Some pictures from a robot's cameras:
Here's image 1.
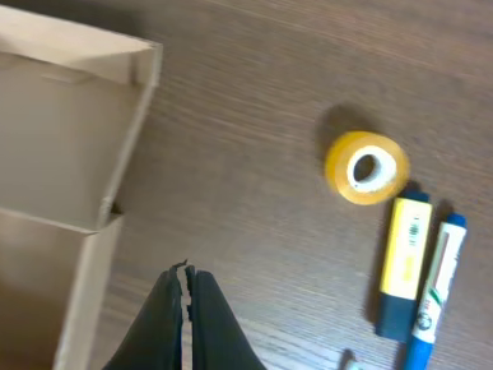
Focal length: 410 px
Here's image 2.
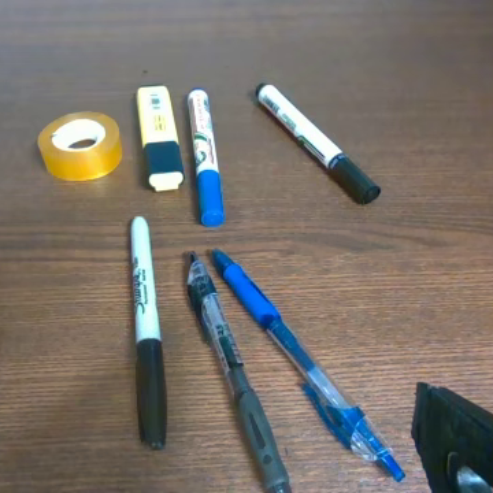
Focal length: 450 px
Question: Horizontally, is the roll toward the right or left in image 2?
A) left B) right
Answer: A

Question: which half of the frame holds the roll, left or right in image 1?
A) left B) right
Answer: B

